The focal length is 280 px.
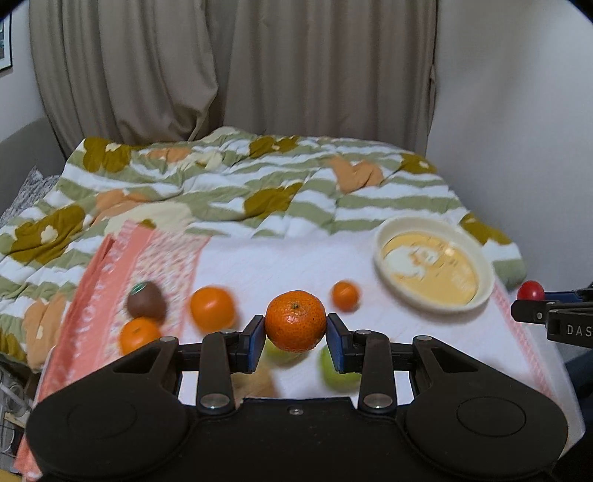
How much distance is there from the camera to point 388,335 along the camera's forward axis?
31.6 cm

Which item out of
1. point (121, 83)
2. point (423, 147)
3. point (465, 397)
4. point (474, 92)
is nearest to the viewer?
point (465, 397)

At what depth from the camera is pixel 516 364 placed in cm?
26.6

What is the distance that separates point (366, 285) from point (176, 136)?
1315 mm

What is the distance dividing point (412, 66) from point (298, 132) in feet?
2.42

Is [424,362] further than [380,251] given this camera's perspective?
No

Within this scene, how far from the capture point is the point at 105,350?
0.915ft

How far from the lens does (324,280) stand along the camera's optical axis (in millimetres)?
379

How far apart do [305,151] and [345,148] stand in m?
0.20

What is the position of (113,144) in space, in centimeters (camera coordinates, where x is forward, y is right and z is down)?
(90.8, -77.7, -48.6)

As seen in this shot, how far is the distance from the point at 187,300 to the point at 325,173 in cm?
67.9

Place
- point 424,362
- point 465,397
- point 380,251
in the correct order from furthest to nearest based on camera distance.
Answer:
point 380,251 > point 424,362 > point 465,397

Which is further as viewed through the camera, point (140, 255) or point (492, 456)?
point (140, 255)

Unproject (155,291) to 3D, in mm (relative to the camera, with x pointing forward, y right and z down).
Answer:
(316, -178, 42)

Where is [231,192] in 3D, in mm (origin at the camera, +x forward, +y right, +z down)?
(858, -211, -212)

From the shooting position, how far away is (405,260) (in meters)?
0.40

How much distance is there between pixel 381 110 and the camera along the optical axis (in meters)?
1.33

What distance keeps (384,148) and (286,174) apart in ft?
1.86

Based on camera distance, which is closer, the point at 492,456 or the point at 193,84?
the point at 492,456

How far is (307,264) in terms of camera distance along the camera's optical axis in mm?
401

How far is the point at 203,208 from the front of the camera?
790 mm

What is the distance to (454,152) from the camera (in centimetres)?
107.1

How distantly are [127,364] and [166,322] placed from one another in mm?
270
